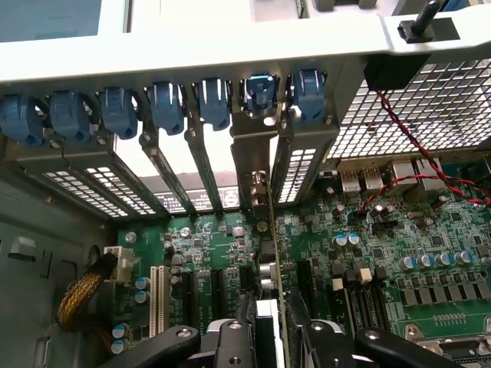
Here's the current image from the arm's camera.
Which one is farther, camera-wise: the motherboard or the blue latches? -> The motherboard
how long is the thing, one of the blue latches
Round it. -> 2 cm
